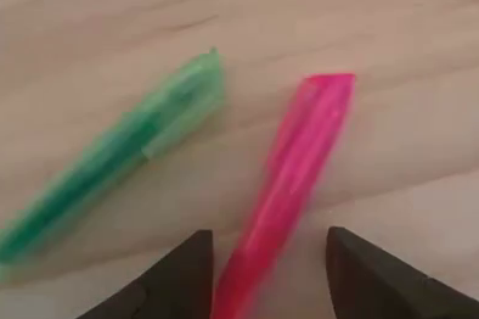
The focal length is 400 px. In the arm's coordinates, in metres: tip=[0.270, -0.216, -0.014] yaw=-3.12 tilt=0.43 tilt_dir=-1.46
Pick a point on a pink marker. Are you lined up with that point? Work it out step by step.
Pink marker: at (287, 182)
Spot straight below the gripper: (275, 244)
Gap right in the picture: about 0.002 m
Gap up in the picture: about 0.017 m
Picture right, in the arm's axes = (cos(yaw), sin(yaw)) = (cos(-3.12), sin(-3.12)) = (-1.000, -0.022)
Picture up, in the arm's axes = (-sin(yaw), cos(yaw)) = (0.022, -1.000)
Move = gap right * picture right + gap up * picture up = 0.002 * (-1.000, -0.022) + 0.017 * (0.022, -1.000) = (-0.002, -0.017) m
Target = tip + move = (0.270, -0.216) + (-0.002, -0.017) = (0.268, -0.233) m
Length of the move = sqrt((-0.002)^2 + (-0.017)^2) = 0.017 m
Lined up (within 0.02 m)? 0.017 < 0.02, so yes
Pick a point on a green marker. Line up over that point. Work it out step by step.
Green marker: at (111, 163)
Spot straight below the gripper: (275, 244)
Gap right in the picture: about -0.047 m
Gap up in the picture: about 0.022 m
Picture right, in the arm's axes = (cos(yaw), sin(yaw)) = (cos(-3.12), sin(-3.12)) = (-1.000, -0.022)
Picture up, in the arm's axes = (-sin(yaw), cos(yaw)) = (0.022, -1.000)
Move = gap right * picture right + gap up * picture up = -0.047 * (-1.000, -0.022) + 0.022 * (0.022, -1.000) = (0.047, -0.021) m
Target = tip + move = (0.270, -0.216) + (0.047, -0.021) = (0.317, -0.237) m
Length of the move = sqrt(0.047^2 + (-0.021)^2) = 0.051 m
Already lined up (within 0.02 m)? 0.051 >= 0.02, so no
